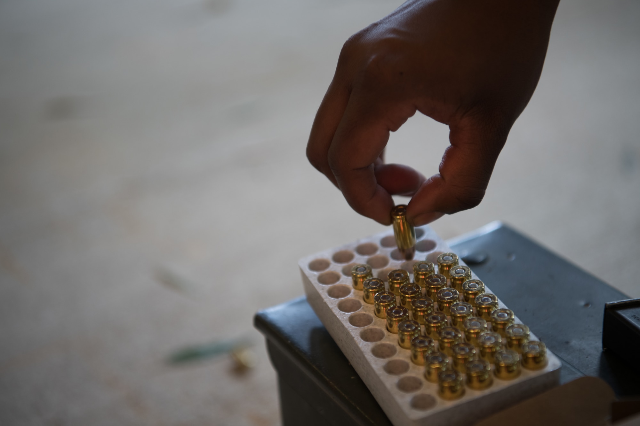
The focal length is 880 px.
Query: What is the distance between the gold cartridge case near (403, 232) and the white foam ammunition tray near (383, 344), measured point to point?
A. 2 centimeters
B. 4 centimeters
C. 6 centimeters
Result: C. 6 centimeters
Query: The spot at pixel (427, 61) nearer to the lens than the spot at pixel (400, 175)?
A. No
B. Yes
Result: B. Yes
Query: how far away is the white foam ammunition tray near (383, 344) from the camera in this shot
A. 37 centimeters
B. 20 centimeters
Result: A. 37 centimeters
